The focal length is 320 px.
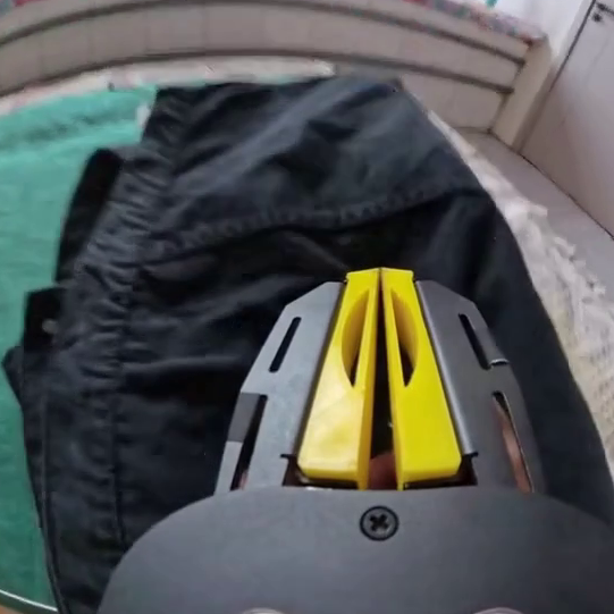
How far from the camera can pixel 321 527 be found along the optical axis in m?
0.048

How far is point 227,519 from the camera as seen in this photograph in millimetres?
51

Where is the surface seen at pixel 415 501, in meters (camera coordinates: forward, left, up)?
(0.048, -0.017, -0.034)

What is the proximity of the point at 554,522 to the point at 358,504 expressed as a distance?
3.5 centimetres

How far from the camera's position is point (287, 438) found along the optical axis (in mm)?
69

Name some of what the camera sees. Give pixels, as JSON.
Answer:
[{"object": "black jacket", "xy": [284, 241]}]

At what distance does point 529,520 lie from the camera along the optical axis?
39mm

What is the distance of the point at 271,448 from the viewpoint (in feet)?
0.224

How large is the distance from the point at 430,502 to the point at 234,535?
3.5cm

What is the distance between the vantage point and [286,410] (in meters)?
0.075

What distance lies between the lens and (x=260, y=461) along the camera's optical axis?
6.7 centimetres

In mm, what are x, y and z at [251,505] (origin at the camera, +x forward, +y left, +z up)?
(53, 12, -36)

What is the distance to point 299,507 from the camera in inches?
2.02

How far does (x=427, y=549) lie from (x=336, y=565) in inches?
0.58
